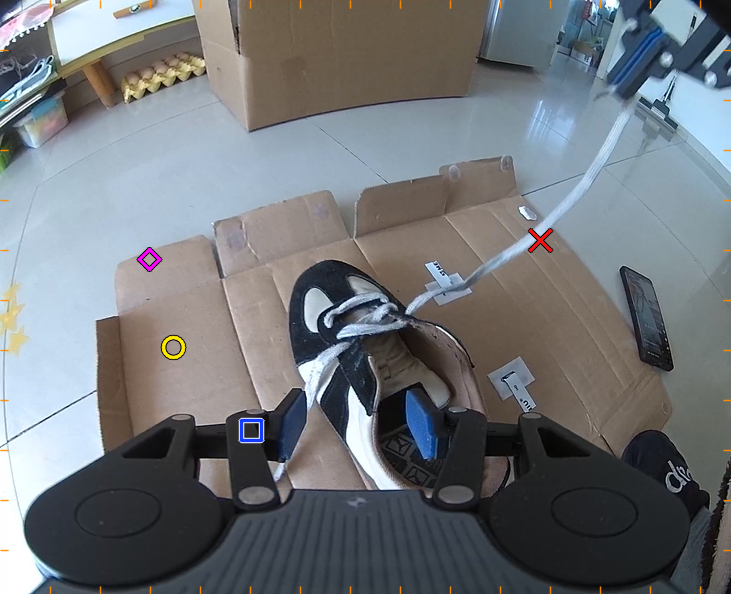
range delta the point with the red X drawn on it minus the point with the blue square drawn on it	13 inches
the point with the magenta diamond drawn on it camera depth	13 inches
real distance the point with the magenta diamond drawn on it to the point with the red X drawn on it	19 inches
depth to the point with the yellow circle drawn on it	12 inches
